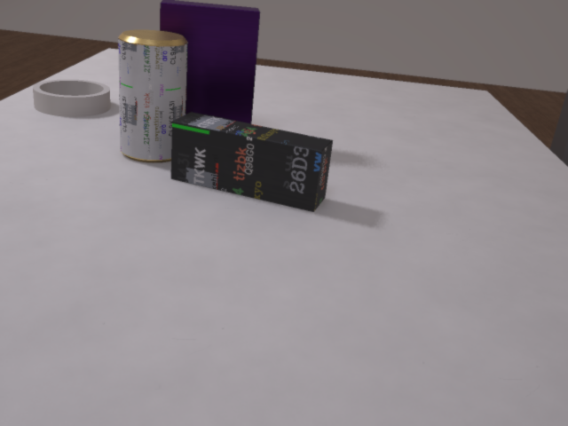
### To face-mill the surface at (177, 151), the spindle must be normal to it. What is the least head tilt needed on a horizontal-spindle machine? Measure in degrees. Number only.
0

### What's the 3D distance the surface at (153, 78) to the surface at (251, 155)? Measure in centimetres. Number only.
12.6

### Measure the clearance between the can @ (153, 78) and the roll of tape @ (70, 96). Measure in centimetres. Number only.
11.5

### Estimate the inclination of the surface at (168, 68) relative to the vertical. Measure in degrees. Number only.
0

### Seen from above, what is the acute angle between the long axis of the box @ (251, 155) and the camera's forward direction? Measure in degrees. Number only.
73

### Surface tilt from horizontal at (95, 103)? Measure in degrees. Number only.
90

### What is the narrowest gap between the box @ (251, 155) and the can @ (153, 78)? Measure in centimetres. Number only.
2.1

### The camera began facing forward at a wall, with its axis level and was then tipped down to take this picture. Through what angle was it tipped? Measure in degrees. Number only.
24

